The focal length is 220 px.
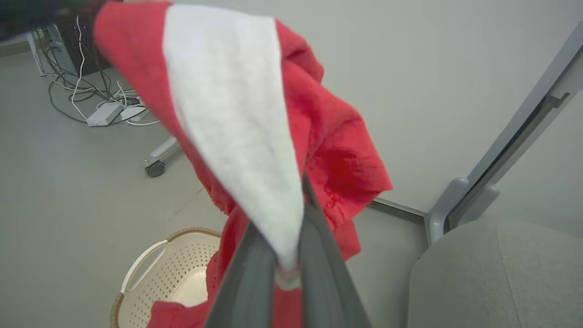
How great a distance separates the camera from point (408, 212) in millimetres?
783

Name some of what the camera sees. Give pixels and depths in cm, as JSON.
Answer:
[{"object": "cream basket", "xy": [172, 269], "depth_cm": 49.6}]

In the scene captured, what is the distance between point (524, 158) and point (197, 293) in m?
0.832

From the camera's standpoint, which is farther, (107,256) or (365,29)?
(107,256)

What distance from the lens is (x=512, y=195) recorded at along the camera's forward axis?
1.823ft

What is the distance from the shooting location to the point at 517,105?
44.3cm

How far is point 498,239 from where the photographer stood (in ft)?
1.070

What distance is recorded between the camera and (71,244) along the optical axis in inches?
22.83

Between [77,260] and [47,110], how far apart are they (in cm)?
100.7

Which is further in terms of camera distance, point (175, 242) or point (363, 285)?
point (363, 285)

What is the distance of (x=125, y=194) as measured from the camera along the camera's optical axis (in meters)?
0.729

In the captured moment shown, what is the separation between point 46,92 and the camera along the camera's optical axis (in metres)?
1.208

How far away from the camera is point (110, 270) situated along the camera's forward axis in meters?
0.543

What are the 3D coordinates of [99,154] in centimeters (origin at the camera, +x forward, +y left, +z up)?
(86.4, 75.4, 3.2)

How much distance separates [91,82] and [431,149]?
1821 mm

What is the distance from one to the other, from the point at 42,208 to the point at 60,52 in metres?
1.217

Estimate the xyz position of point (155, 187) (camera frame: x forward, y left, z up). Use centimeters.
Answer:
(76.2, 46.2, -8.9)

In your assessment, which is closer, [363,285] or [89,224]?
[363,285]
